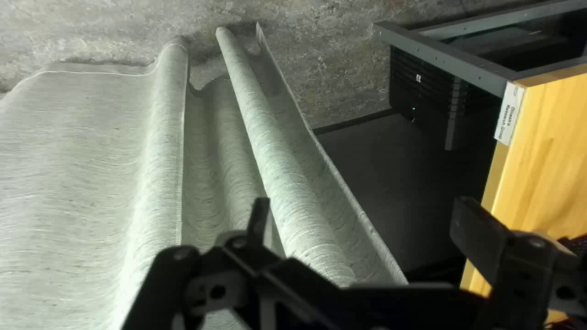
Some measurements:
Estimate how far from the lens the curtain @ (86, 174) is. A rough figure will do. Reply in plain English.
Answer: In camera coordinates, the curtain @ (86, 174) has a depth of 71 centimeters.
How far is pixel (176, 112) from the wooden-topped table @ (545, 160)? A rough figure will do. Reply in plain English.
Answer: The 3D distance between pixel (176, 112) and the wooden-topped table @ (545, 160) comes to 93 centimeters.
